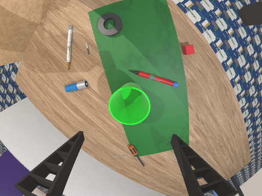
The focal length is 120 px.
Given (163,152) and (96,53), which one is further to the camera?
(163,152)

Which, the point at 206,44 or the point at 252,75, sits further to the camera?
the point at 252,75

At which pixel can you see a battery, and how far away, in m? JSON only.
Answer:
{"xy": [76, 86], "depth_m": 0.312}

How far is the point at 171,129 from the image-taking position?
1.214 feet

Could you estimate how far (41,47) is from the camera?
0.958 feet

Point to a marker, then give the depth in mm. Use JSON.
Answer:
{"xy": [155, 78], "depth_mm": 303}

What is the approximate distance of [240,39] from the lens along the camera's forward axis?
74.8 centimetres

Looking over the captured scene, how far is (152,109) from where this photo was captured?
1.140ft

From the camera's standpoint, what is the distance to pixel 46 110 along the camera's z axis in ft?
1.220

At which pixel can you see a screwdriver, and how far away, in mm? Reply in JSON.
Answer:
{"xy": [134, 152], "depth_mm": 387}

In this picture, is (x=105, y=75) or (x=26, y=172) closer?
(x=105, y=75)

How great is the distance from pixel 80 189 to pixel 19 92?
1411mm

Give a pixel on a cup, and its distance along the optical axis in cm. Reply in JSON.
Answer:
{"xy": [129, 104], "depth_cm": 32.7}

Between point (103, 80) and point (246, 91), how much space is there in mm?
1501

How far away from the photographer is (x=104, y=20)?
0.821ft

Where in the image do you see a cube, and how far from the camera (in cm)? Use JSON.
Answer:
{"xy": [188, 49], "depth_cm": 26.1}

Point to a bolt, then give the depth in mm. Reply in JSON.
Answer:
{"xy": [87, 48], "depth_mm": 290}

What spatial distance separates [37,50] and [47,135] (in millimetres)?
446

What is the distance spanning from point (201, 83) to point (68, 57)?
388 mm

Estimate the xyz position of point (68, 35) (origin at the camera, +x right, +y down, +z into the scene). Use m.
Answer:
(-0.173, -0.173, 0.271)

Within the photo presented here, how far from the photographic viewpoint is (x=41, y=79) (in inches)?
13.01

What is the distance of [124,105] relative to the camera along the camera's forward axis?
0.313 metres

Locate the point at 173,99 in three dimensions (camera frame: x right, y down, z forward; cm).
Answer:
(12.3, 0.4, 33.4)
